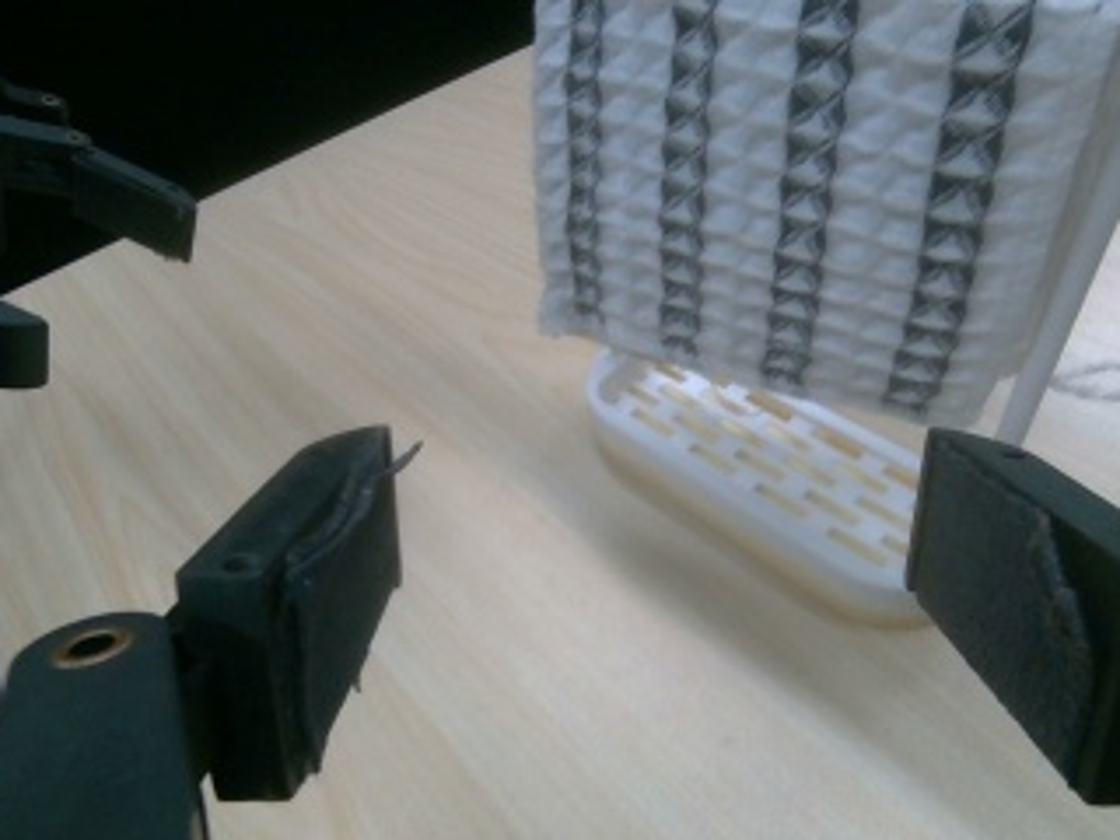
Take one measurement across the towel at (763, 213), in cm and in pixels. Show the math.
Real size ≈ 13.9 cm
Opposite edges: (540, 213), (1072, 213)
Size in pixels = 1072 - 540 = 532 px
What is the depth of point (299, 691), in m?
0.07
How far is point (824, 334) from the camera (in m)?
0.21
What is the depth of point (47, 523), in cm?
33.3
